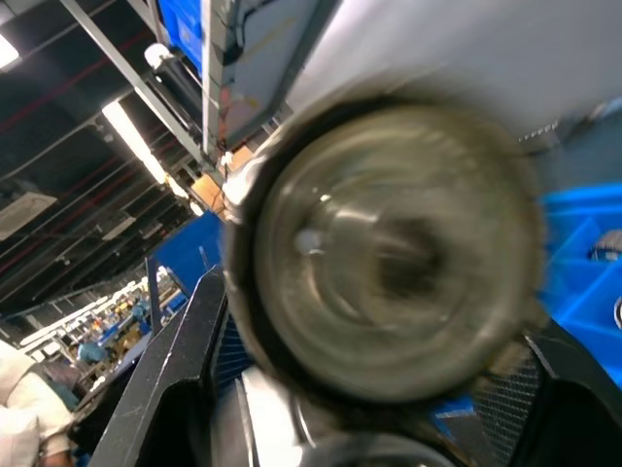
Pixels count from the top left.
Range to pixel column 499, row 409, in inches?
2.8 inches

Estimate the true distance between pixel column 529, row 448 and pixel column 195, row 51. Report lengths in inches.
27.7 inches

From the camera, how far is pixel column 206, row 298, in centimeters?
7.5 centimeters

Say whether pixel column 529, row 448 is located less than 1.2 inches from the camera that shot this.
No

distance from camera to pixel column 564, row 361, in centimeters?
6.7 centimeters

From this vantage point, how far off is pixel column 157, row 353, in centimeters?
6.6 centimeters

